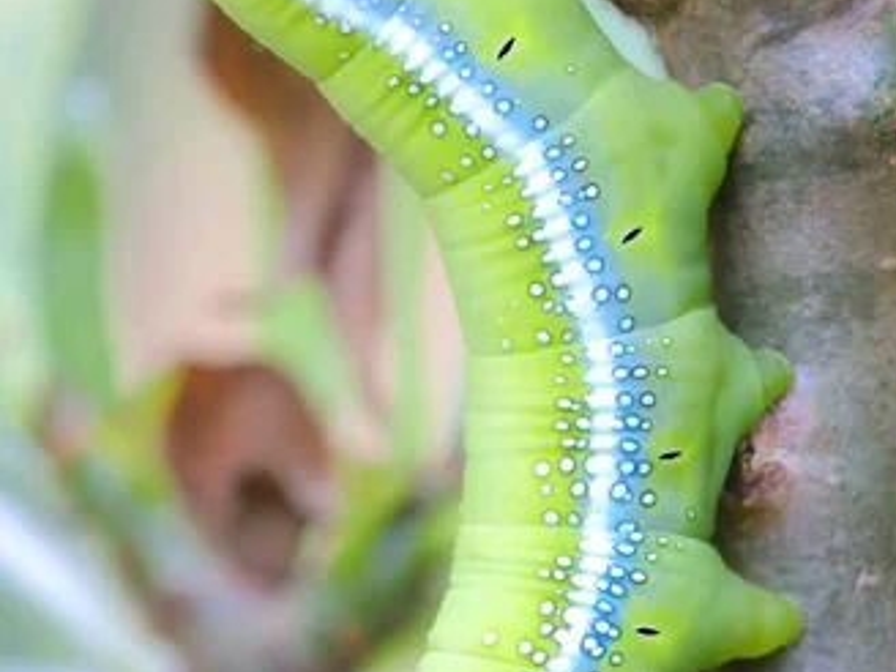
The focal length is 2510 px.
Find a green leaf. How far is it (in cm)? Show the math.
Position in the image: (75, 271)
Endpoints: (72, 129), (80, 392)
Span in pixels = √((80 − 72)² + (392 − 129)²) = 263 px
True span ≈ 1.9 cm
Depth = focal length × true span ÷ span in pixels = 2510 × 1.9 ÷ 263 = 18.1 cm
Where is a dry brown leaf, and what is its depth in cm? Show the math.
Position in the image: (310, 184)
Endpoints: (211, 6), (381, 405)
Span in pixels = √((381 − 211)² + (405 − 6)²) = 434 px
True span ≈ 3.1 cm
Depth = focal length × true span ÷ span in pixels = 2510 × 3.1 ÷ 434 = 17.9 cm
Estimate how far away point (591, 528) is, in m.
0.136
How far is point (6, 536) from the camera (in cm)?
20.3
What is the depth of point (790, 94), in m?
0.122
